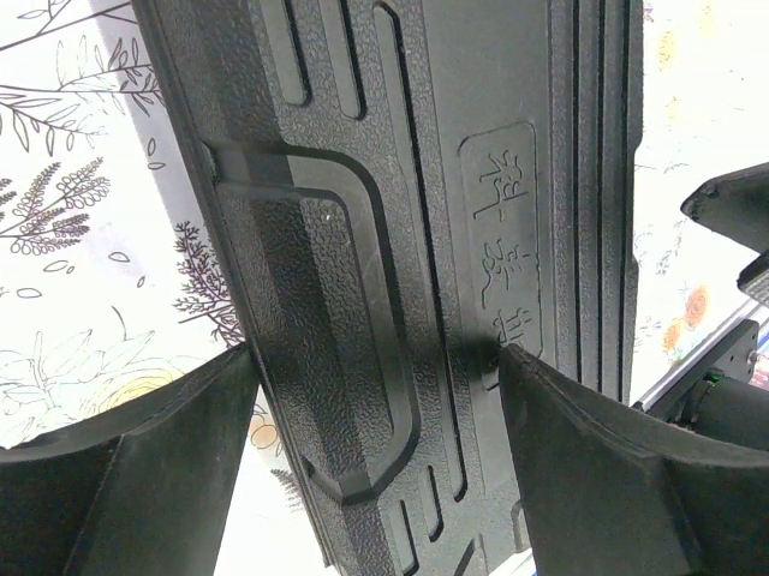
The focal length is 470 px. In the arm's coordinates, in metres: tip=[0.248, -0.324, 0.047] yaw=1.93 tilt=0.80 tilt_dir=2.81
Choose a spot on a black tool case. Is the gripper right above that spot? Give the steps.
Black tool case: at (410, 167)
Spot straight below the gripper: (375, 353)
Gap right in the image ≈ -0.005 m (measured parallel to the ground, though from here the point appears right of the landing spot)
Gap up in the image ≈ 0.057 m
Image right, in the arm's axes = (cos(yaw), sin(yaw)) = (cos(1.93), sin(1.93)) = (-0.352, 0.936)
Image up, in the arm's axes = (-sin(yaw), cos(yaw)) = (-0.936, -0.352)
Move = gap right × image right + gap up × image up = -0.005 × (-0.352, 0.936) + 0.057 × (-0.936, -0.352) = (-0.052, -0.025) m
New position = tip + move = (0.248, -0.324) + (-0.052, -0.025) = (0.196, -0.349) m
Distance to move = √((-0.052)² + (-0.025)²) = 0.058 m
Lined up (within 0.02 m)? 0.058 ≥ 0.02, so no
